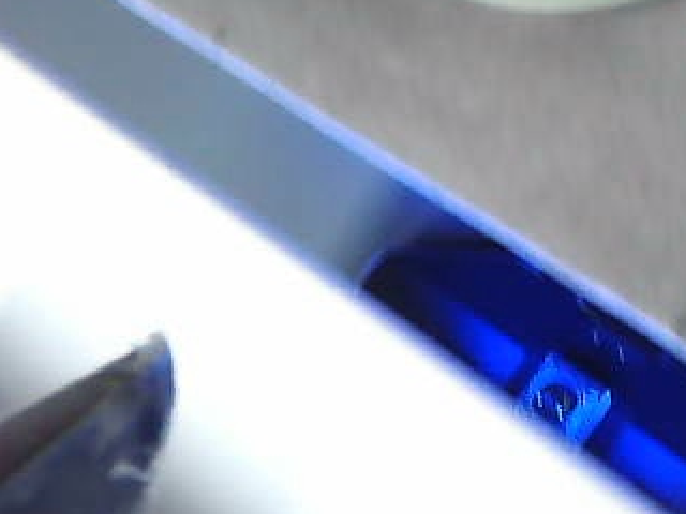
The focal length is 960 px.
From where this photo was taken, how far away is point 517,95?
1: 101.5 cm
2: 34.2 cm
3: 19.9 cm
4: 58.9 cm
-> 2
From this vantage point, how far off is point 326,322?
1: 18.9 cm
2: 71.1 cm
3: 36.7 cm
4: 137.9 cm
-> 3
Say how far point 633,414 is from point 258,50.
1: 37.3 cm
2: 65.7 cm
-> 2
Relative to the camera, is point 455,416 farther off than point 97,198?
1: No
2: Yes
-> 1
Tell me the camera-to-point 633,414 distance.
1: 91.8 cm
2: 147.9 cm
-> 1
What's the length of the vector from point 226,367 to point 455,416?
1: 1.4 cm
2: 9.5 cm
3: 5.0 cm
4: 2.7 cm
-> 2
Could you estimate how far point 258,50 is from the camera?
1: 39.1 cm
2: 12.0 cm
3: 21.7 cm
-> 1
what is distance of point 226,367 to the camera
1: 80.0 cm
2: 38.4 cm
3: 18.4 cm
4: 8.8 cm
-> 2
